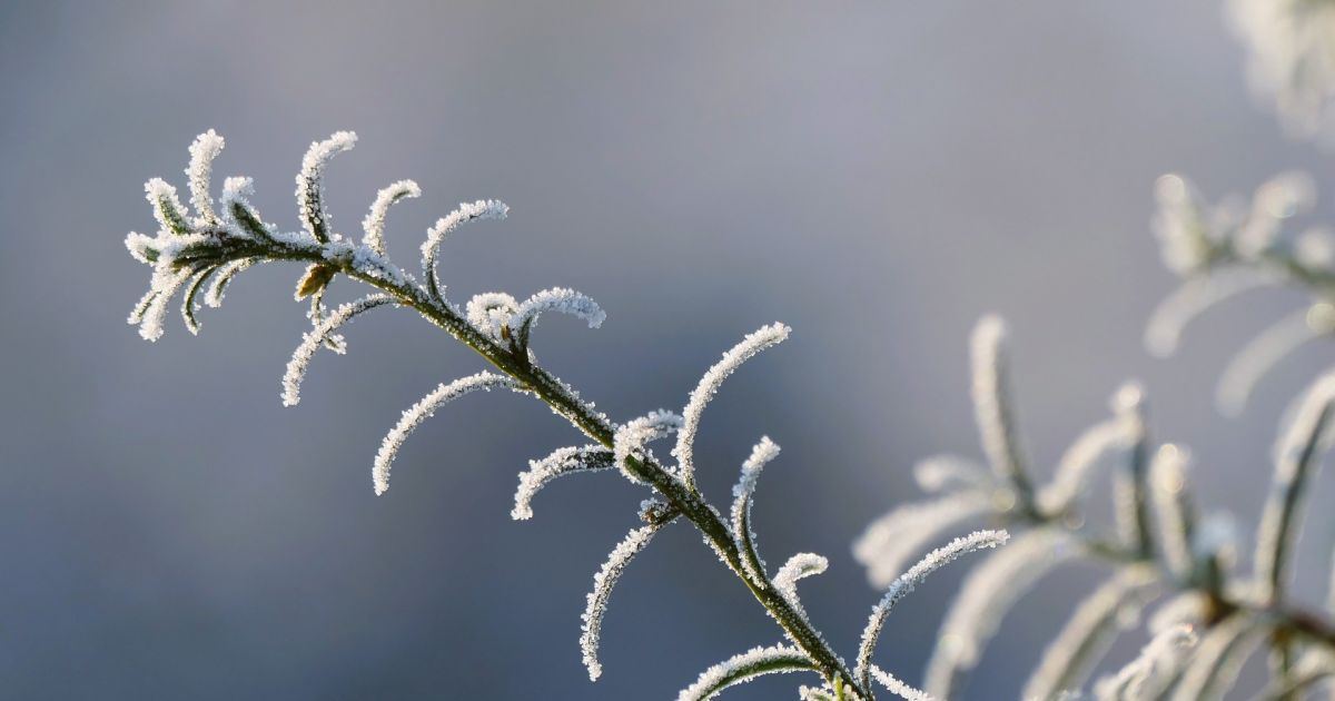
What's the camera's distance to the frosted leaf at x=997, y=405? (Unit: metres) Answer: The camera is 0.168 metres from the frosted leaf at x=997, y=405.
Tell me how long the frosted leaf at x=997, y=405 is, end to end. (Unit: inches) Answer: Roughly 0.8 inches at its longest.
